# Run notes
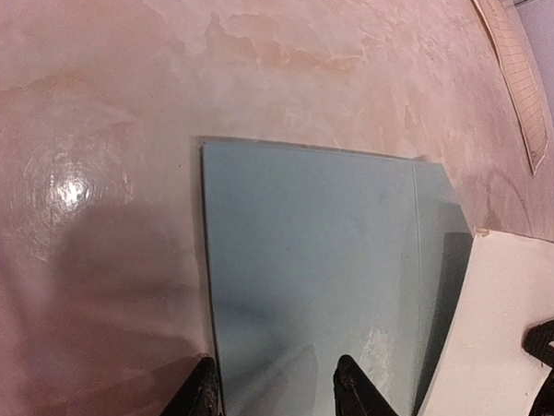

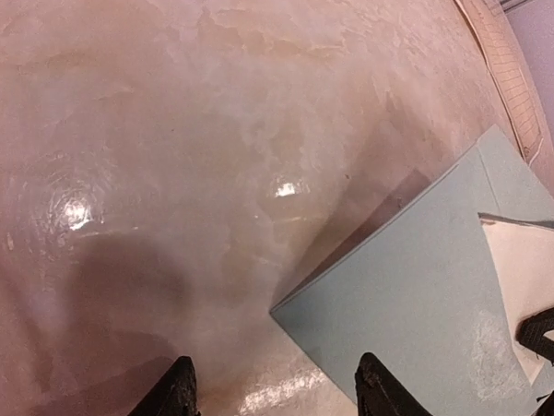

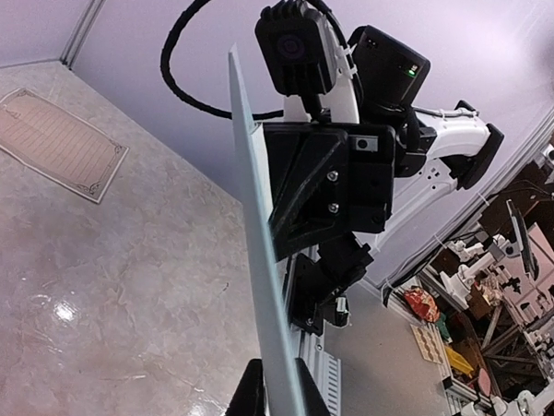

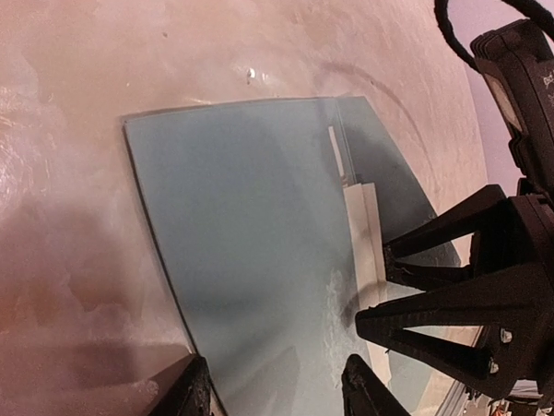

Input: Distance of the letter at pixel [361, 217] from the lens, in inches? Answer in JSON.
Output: {"answer_in": 6.5}
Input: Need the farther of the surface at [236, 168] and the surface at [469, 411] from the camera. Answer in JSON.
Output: {"answer": "surface at [469, 411]"}
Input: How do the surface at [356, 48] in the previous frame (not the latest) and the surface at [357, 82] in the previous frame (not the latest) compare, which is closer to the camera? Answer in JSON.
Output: {"answer": "surface at [357, 82] in the previous frame (not the latest)"}
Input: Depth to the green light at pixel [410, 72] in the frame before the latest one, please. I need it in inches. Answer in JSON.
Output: {"answer_in": 9.0}
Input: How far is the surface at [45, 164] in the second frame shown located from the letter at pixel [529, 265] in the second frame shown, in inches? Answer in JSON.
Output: {"answer_in": 8.5}
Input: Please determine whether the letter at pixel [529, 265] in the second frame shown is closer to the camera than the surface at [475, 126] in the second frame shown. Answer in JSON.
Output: {"answer": true}
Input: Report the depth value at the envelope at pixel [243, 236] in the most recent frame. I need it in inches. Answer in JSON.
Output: {"answer_in": 4.4}
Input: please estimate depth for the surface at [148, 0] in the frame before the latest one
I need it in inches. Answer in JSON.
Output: {"answer_in": 23.6}
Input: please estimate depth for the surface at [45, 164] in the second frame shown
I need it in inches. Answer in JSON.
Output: {"answer_in": 3.3}
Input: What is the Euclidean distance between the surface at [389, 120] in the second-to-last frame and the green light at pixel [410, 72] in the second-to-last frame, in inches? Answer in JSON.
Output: {"answer_in": 1.7}
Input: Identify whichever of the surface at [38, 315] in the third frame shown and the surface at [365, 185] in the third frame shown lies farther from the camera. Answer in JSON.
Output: {"answer": "surface at [38, 315] in the third frame shown"}
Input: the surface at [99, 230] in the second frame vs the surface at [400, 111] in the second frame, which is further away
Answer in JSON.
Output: {"answer": "surface at [400, 111] in the second frame"}
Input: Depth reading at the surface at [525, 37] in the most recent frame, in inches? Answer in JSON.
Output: {"answer_in": 2.6}
